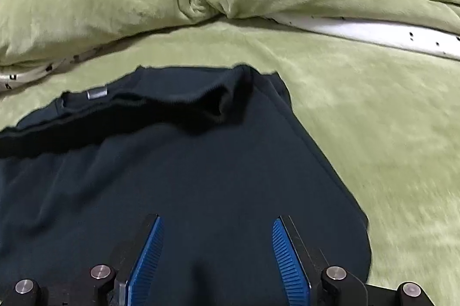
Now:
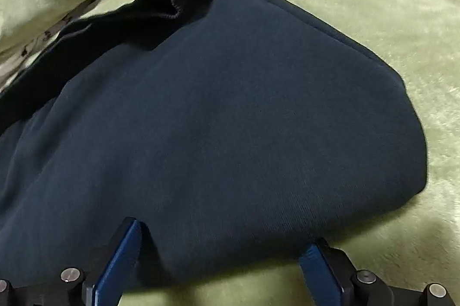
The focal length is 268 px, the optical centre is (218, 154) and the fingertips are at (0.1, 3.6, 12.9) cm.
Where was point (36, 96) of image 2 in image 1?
[79, 139]
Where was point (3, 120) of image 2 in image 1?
[34, 146]
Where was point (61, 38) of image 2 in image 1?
[114, 101]
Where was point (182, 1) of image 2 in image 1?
[227, 109]
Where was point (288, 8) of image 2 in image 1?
[305, 134]
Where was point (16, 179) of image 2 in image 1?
[51, 213]
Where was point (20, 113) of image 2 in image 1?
[53, 146]
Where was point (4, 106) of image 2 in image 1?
[40, 137]
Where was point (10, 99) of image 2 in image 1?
[48, 133]
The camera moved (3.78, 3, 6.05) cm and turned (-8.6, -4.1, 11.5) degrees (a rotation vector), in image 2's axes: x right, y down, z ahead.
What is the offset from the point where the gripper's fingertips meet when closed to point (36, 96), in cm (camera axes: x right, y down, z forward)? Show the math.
Same point in image 1: (79, 139)
Lens distortion: too large to triangulate
Estimated depth ~ 21.0 cm
Right of the camera ~ -17.6 cm
Down from the camera ~ -5.6 cm
From the fingertips = (right, down, depth) - fingertips = (-17.6, -5.6, 21.0) - (0.1, 3.6, 12.9) = (-17.7, -9.2, 8.1) cm
Is that point where the fingertips would close? no
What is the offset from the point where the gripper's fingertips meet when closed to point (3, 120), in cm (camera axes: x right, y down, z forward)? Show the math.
Same point in image 1: (34, 146)
Lens distortion: too large to triangulate
Estimated depth ~ 21.9 cm
Right of the camera ~ -23.4 cm
Down from the camera ~ -3.7 cm
From the fingertips = (right, down, depth) - fingertips = (-23.4, -3.7, 21.9) - (0.1, 3.6, 12.9) = (-23.5, -7.3, 9.0) cm
Is that point where the fingertips would close? no
